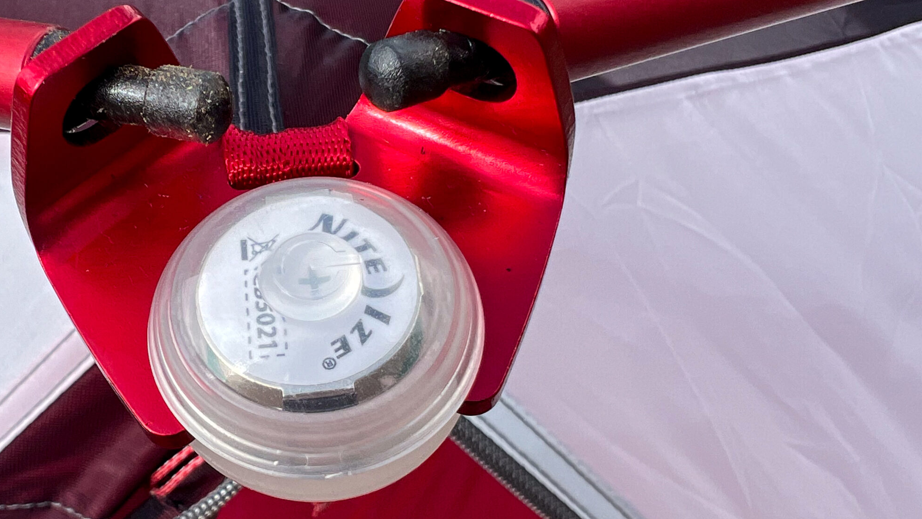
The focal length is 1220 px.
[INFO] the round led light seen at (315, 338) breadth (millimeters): 27
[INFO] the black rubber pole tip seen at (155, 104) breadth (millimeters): 5
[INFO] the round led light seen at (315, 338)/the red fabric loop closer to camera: round led light
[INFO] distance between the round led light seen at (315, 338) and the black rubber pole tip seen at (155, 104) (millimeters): 24
